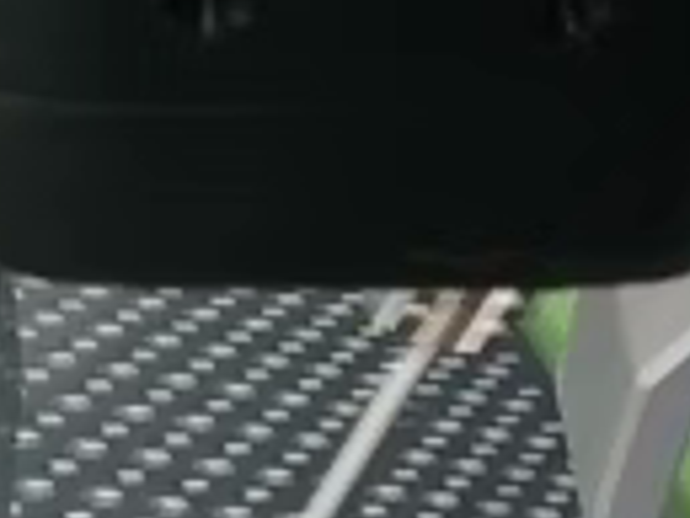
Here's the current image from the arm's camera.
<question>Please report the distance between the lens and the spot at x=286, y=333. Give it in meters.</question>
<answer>0.540 m</answer>
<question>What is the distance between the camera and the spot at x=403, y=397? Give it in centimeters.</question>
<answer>34.6 cm</answer>
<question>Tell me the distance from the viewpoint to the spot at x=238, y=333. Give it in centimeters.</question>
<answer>52.6 cm</answer>
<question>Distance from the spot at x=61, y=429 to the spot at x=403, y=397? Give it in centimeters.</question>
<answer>12.9 cm</answer>
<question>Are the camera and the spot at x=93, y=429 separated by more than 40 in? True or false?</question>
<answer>false</answer>
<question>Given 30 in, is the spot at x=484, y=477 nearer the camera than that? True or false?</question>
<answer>true</answer>
